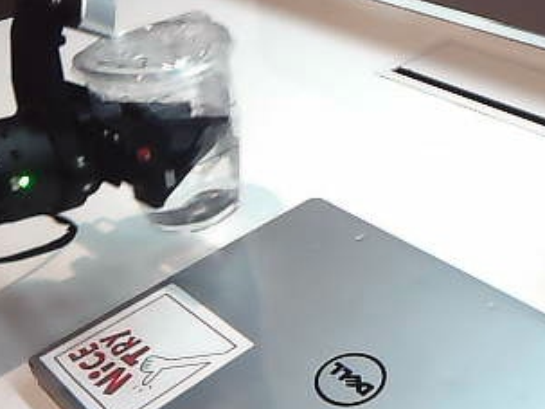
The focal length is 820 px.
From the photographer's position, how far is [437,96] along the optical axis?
2.557 ft

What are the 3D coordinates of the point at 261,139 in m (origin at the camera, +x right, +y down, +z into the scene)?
(-0.010, -0.059, 0.753)

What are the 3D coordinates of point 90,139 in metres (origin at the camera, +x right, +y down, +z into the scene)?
(-0.102, -0.037, 0.491)

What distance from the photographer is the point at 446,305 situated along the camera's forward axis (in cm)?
49.3

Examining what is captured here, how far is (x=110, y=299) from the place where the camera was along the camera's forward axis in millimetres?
584

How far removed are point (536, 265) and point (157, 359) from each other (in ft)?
0.838

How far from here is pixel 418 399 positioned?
0.434 m

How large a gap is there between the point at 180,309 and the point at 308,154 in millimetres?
233

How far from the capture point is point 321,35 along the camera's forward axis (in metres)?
0.950

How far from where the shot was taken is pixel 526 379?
0.431 metres

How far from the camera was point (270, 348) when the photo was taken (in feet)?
1.598

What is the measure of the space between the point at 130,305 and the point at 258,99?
0.336 metres

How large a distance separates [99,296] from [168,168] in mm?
123

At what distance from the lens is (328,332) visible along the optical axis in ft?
1.611

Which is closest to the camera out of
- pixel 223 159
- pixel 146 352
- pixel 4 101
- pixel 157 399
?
pixel 157 399

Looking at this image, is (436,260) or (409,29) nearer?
(436,260)

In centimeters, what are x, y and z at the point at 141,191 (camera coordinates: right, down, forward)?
(-7.8, -0.8, 51.1)

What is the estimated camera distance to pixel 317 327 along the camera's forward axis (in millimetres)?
496

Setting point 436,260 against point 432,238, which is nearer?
point 436,260

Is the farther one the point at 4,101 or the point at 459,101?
the point at 4,101

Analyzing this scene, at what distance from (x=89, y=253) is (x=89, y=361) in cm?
14.5

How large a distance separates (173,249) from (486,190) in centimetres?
24.4

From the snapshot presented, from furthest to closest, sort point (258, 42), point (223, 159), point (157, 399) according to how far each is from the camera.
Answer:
point (258, 42)
point (223, 159)
point (157, 399)
